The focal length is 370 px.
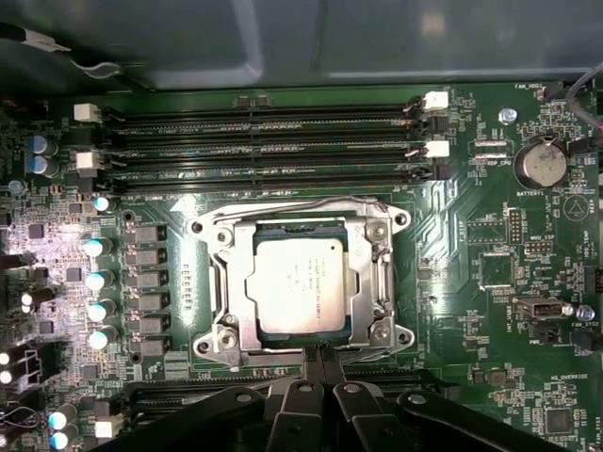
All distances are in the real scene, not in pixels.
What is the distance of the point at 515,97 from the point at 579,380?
0.456 ft

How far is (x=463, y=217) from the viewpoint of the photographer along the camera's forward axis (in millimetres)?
174

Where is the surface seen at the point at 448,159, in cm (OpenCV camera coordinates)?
(6.6, -3.3, 16.5)

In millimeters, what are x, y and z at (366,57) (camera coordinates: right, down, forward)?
(27, -70, 149)

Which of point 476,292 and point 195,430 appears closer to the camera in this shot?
point 195,430

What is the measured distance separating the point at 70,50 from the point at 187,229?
0.267 ft

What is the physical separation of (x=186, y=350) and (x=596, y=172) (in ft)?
0.695

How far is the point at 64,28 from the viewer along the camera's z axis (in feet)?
0.410

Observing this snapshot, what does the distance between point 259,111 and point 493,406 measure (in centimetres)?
17.8

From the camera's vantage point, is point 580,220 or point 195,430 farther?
point 580,220

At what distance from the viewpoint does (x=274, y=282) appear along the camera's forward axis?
0.166m

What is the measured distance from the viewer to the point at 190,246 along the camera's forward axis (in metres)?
0.173

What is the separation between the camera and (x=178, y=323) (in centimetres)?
17.4

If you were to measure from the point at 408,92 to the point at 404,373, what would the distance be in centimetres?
13.0

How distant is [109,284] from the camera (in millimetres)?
170

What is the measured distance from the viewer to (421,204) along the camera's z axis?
0.174m

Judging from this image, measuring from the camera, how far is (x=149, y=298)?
16.6 cm

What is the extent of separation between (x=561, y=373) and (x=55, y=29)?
255 millimetres

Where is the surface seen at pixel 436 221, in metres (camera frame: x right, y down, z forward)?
(0.064, -0.005, 0.174)

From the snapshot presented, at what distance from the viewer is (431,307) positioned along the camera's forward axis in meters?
0.175

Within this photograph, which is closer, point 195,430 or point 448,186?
point 195,430
